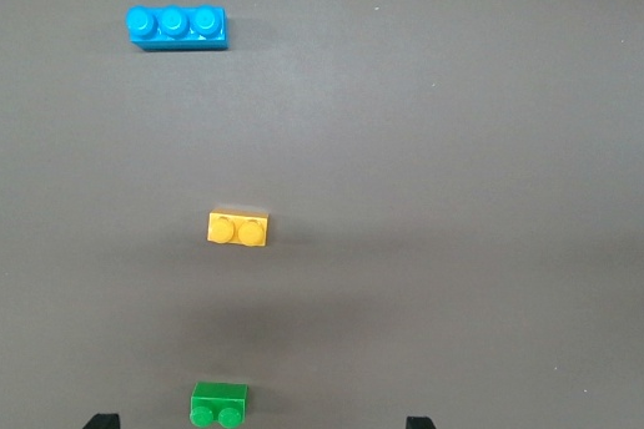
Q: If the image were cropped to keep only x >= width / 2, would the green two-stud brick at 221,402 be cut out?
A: Yes
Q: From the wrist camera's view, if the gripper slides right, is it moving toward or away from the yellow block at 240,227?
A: Away from
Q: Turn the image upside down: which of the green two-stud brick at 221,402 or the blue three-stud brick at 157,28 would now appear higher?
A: The green two-stud brick
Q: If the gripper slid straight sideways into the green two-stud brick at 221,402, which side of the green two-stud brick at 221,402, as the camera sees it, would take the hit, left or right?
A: Right
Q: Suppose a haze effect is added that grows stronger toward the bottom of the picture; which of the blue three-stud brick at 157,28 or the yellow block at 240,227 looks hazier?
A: The yellow block
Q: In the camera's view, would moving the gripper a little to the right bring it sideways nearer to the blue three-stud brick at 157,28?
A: No
